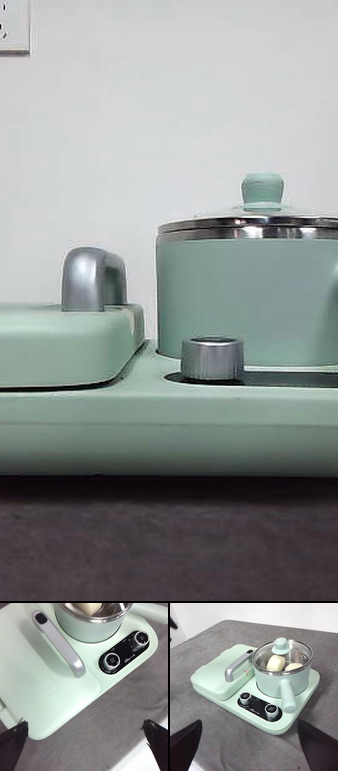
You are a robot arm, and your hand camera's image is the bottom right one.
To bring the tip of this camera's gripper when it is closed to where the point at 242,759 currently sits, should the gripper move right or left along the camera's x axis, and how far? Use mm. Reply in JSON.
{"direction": "left", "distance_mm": 26}

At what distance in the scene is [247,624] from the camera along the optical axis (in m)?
1.007

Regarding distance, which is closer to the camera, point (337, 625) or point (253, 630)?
point (337, 625)

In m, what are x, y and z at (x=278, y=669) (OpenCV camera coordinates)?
(0.068, -0.048, 0.441)

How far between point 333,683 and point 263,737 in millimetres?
293

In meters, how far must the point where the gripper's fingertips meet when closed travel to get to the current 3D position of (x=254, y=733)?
0.318

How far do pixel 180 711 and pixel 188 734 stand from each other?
18.90 inches

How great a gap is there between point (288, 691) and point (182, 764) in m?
0.296

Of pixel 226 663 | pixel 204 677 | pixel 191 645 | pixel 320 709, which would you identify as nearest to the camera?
pixel 320 709

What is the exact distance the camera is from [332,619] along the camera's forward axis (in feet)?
2.413

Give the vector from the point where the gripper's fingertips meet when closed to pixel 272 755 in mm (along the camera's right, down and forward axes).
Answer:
(47, 134, 253)

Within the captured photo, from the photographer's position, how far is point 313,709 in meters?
0.458

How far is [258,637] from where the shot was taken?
0.852 metres

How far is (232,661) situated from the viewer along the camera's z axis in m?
0.539

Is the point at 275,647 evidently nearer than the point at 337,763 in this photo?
No

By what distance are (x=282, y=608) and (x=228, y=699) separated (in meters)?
0.638

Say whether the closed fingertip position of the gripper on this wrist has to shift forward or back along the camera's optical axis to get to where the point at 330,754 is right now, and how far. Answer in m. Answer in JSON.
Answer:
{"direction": "back", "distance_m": 0.043}

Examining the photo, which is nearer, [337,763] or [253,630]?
[337,763]

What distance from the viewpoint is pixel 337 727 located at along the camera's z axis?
1.334 feet

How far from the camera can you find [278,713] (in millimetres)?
393

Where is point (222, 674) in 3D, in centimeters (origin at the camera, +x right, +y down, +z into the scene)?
(-10.0, -3.9, 49.3)

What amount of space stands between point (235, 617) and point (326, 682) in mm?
807

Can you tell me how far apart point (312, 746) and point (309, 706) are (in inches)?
15.40

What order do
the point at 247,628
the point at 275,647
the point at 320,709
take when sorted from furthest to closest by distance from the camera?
the point at 247,628 > the point at 320,709 > the point at 275,647

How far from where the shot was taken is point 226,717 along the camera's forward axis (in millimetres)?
479

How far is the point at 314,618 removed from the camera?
2.560ft

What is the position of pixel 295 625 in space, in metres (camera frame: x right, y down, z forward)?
(0.223, -0.330, 0.861)
